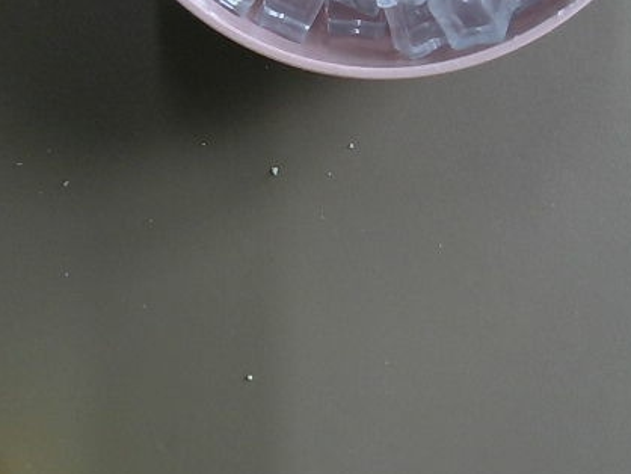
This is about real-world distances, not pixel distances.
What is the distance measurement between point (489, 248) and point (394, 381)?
7.8 cm

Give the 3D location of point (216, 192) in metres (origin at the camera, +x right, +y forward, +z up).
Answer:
(-0.046, 0.332, 0.021)

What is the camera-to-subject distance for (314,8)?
26.0 cm

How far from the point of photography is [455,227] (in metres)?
0.32

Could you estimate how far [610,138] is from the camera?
1.017ft

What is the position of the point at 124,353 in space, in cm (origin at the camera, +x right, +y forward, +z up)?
(-9.2, 34.7, -5.7)

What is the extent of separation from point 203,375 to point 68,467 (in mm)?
84

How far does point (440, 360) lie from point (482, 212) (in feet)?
0.24

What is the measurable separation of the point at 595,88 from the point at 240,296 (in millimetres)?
191

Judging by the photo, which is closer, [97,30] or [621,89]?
[621,89]

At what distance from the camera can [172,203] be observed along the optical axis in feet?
1.10

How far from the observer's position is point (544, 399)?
1.078ft

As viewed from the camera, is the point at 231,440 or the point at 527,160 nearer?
the point at 527,160

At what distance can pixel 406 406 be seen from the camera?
1.103 feet

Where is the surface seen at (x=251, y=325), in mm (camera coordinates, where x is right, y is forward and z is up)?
(-31, 339, -42)

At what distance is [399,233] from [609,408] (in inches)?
5.16

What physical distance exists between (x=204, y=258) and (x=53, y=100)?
4.01 inches

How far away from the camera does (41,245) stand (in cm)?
34.4

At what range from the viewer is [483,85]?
31.3cm

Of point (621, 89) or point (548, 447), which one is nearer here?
point (621, 89)

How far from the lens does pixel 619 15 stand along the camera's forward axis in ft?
0.99
